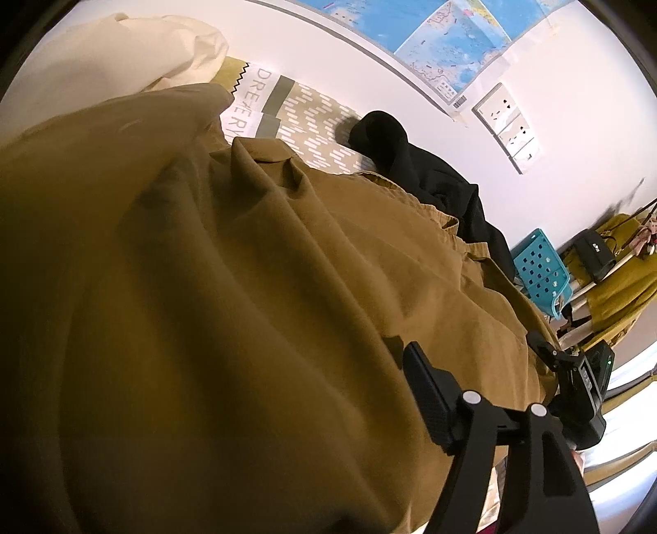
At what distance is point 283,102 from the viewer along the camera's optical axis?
0.845ft

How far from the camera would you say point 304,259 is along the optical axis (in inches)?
3.96

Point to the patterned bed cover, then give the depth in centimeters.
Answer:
(316,123), 28.8 centimeters

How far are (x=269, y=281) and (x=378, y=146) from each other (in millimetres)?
291

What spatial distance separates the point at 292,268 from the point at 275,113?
26.3 centimetres

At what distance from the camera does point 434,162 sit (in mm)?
362

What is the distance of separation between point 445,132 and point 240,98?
1.084ft

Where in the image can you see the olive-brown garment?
[246,287]

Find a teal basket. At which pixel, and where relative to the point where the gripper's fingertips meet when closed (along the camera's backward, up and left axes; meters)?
(538, 271), offset (-0.479, 0.065, -0.685)

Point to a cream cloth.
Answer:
(123, 53)

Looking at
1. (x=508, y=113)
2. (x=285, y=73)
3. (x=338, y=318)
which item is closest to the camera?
(x=338, y=318)

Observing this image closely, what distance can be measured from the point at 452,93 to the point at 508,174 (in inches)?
10.25

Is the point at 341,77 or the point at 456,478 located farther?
the point at 341,77

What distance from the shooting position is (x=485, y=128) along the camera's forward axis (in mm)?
329

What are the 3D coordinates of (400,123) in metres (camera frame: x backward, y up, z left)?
(-0.328, 0.248, -0.115)

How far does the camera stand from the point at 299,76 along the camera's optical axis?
0.798ft

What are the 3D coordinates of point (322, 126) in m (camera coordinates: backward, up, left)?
(-0.293, 0.207, 0.008)

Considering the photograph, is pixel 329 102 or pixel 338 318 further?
pixel 329 102

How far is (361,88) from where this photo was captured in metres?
0.273

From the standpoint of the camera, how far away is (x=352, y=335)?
3.72 inches

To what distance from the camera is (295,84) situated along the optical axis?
0.250 metres
